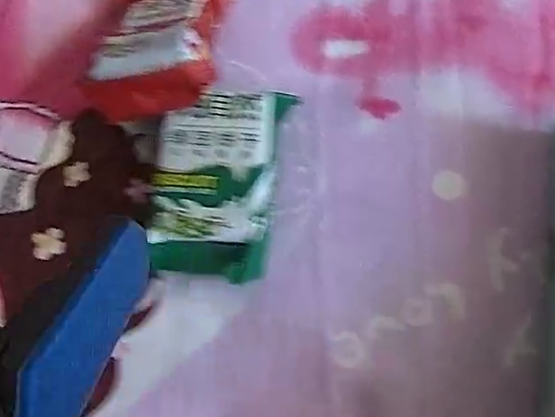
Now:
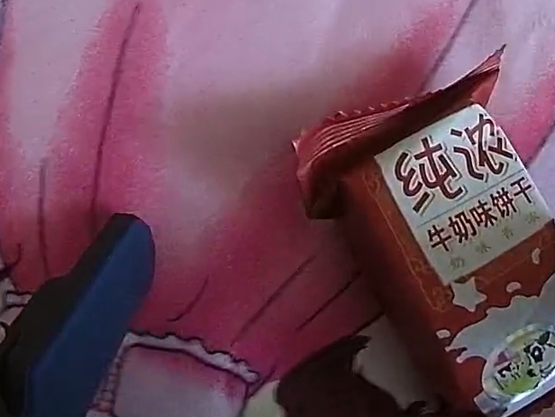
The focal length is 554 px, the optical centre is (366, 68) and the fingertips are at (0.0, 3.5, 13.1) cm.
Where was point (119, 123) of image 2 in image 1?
[9, 12]
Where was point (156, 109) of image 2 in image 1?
[27, 5]
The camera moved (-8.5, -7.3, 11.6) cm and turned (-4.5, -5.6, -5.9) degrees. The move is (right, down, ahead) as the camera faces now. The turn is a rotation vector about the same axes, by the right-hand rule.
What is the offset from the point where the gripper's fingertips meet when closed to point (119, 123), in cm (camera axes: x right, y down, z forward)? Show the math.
Same point in image 1: (9, 12)
Lens distortion: too large to triangulate
Depth ≈ 11.9 cm
Right of the camera ≈ -5.7 cm
Down from the camera ≈ 1.3 cm
Offset = (right, down, depth) - fingertips = (-5.7, 1.3, 11.9) - (0.0, 3.5, 13.1) = (-5.7, -2.2, -1.2) cm
If I closed now, would that point be between the fingertips? no
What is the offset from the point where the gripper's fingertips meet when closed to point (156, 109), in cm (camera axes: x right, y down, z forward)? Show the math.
Same point in image 1: (27, 5)
Lens distortion: too large to triangulate
Depth ≈ 12.3 cm
Right of the camera ≈ -4.9 cm
Down from the camera ≈ 1.0 cm
Offset = (right, down, depth) - fingertips = (-4.9, 1.0, 12.3) - (0.0, 3.5, 13.1) = (-4.9, -2.5, -0.8) cm
If I closed now, would that point be between the fingertips? no
